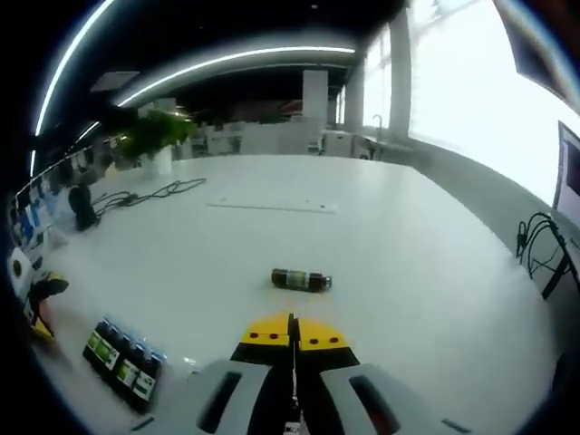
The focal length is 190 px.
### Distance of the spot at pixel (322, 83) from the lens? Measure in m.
Roughly 3.60 metres.

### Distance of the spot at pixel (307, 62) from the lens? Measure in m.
Roughly 3.17 metres.

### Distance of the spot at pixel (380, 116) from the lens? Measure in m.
Roughly 2.12 metres.

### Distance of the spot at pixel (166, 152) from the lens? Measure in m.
Roughly 0.69 metres.

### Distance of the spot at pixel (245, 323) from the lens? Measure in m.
Roughly 0.17 metres.

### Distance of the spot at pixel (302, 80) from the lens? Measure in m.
Roughly 3.58 metres.

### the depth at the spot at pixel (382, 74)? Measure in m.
The spot at pixel (382, 74) sits about 2.05 metres away.

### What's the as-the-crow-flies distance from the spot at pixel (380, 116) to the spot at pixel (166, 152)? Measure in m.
2.49 metres or so.

